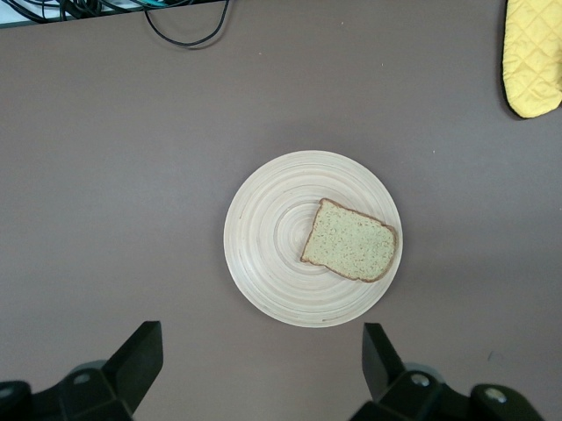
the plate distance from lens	60.6 cm
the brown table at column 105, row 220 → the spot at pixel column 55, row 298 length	17.9 cm
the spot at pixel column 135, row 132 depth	62.5 cm
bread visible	YES
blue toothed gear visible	NO
